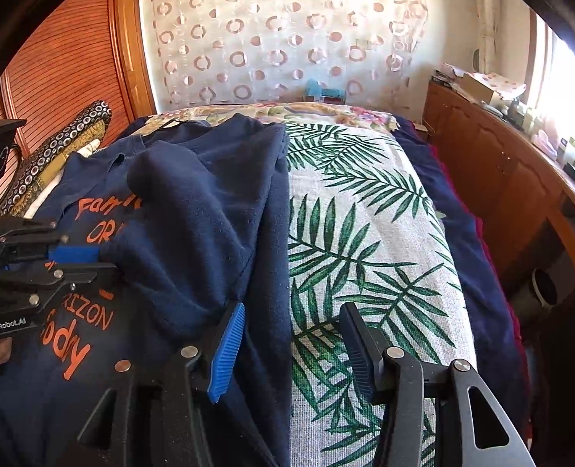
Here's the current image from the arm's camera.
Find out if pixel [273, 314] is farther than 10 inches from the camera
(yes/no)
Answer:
no
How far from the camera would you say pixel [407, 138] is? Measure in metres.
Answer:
~0.963 metres
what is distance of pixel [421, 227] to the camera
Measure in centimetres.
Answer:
~20.4 centimetres
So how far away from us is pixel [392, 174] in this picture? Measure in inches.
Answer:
~10.4 inches
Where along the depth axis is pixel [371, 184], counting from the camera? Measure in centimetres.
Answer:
~24.8 centimetres
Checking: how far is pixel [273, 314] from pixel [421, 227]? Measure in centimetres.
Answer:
~16.0 centimetres
